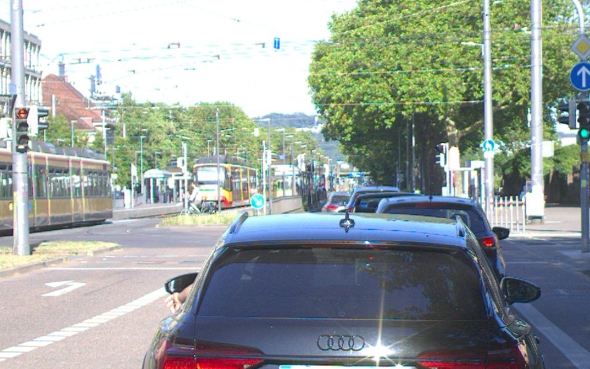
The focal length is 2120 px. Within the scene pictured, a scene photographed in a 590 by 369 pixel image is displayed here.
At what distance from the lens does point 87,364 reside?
1853 centimetres

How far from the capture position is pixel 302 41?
58605mm

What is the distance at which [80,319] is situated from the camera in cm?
2443

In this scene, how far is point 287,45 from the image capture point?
2298 inches

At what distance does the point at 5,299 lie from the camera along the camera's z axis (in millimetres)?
28238

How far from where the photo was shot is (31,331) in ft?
73.4

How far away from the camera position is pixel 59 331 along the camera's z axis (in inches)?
882

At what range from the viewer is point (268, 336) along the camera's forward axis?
8786 mm
